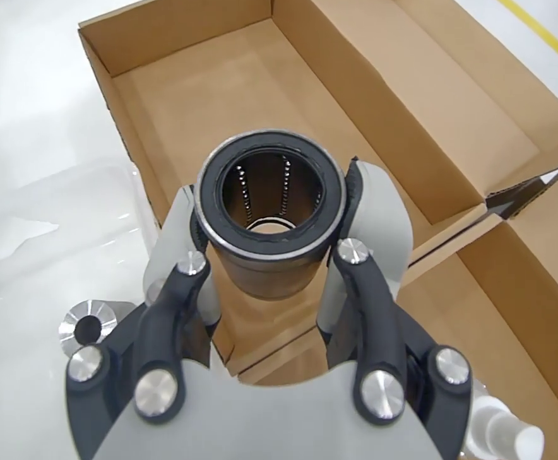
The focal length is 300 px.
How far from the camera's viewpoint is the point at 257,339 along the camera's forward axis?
0.24 meters

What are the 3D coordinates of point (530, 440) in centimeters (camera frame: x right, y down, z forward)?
(9.1, 7.8, 11.0)

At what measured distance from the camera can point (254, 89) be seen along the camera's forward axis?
12.08 inches

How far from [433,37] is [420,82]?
0.551 feet

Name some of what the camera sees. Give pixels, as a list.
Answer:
- bearing [261,269]

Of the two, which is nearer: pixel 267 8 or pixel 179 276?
pixel 179 276

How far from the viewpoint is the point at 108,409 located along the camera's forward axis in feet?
0.22

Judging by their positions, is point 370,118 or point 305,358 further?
point 370,118

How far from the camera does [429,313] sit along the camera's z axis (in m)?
0.26

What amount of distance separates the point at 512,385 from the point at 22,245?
0.39m

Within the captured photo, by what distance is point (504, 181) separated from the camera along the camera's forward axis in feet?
0.76

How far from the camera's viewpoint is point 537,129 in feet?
1.05

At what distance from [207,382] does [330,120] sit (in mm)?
282

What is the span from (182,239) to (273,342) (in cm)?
11.0

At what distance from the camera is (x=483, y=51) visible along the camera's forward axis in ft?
1.12

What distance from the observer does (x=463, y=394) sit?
6.8 cm

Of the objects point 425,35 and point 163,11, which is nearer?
point 163,11

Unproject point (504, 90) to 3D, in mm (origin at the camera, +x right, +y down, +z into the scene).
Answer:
(274, -166, 332)
